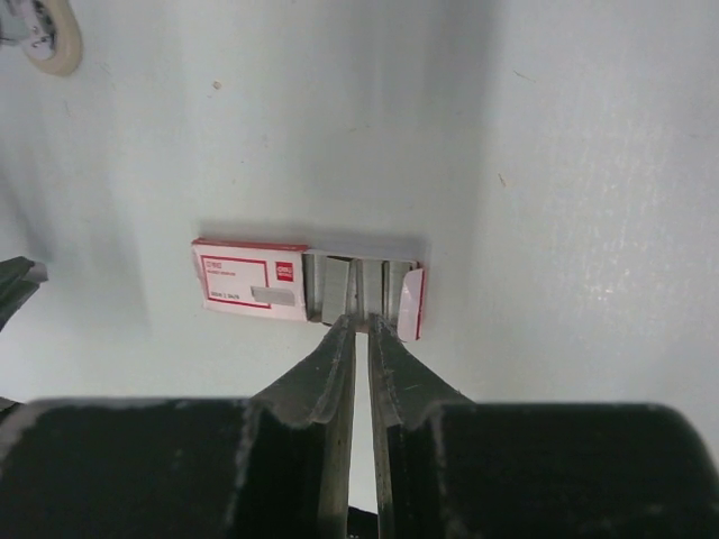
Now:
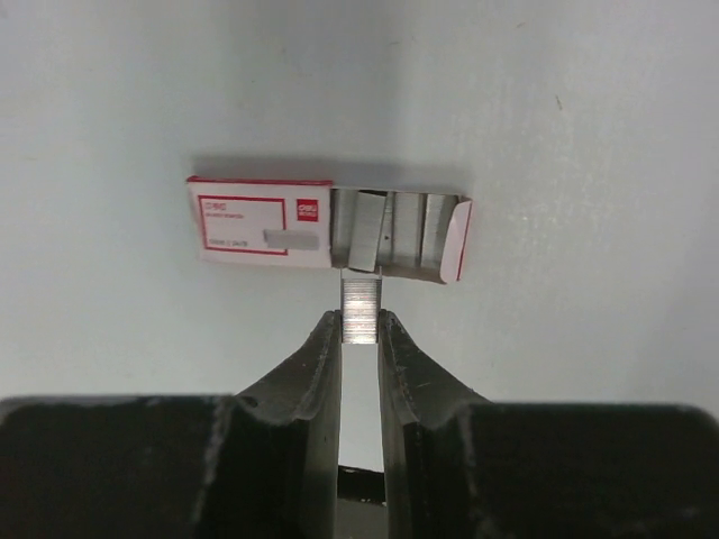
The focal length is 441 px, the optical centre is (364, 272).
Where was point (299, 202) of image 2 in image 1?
[278, 264]
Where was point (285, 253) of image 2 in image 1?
[269, 307]
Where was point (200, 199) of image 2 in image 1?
[202, 258]
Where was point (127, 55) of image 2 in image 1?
[149, 141]
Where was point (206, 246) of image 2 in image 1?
[208, 297]
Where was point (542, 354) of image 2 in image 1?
hidden
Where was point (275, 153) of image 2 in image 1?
[262, 220]
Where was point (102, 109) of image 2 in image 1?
[132, 183]
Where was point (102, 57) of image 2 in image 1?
[132, 143]
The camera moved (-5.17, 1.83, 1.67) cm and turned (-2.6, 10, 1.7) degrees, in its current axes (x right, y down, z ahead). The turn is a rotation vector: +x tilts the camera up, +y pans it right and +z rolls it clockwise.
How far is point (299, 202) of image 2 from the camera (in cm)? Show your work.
Same point in image 1: (278, 264)
Lens distortion: small
With the camera's turn undone = (278, 264) rotated by (2.6, -10, -1.7) degrees = (194, 247)
Shift in x = 194 - 299 = -105 px
Pixels from centre = 194 - 364 = -170 px
Depth = (focal length * move right - pixels from centre * move ahead) / shift = (441 * (-5.17) - (-170) * 1.67) / (-105) = (-2279.97 - (-283.9)) / (-105) = -1996.07 / (-105) = 19.0 cm
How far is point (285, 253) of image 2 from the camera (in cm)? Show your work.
Same point in image 1: (269, 307)
Lens distortion: small
With the camera's turn undone = (269, 307) rotated by (2.6, -10, -1.7) degrees = (186, 292)
Shift in x = 186 - 285 = -99 px
Pixels from centre = 186 - 364 = -178 px
Depth = (focal length * move right - pixels from centre * move ahead) / shift = (441 * (-5.17) - (-178) * 1.67) / (-99) = (-2279.97 - (-297.26)) / (-99) = -1982.71 / (-99) = 20.0 cm
